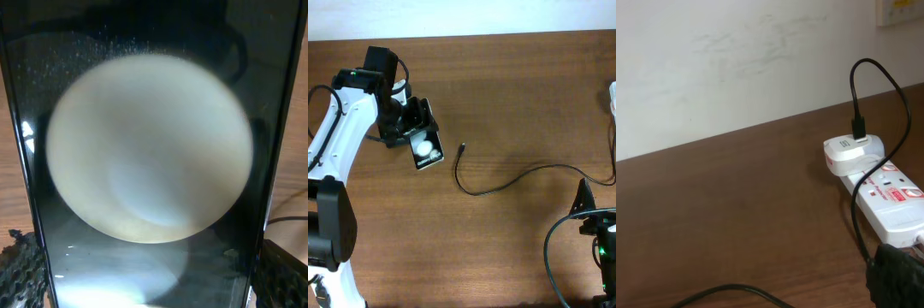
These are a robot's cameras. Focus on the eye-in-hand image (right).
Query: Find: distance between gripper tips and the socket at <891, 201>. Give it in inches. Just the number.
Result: 10.3
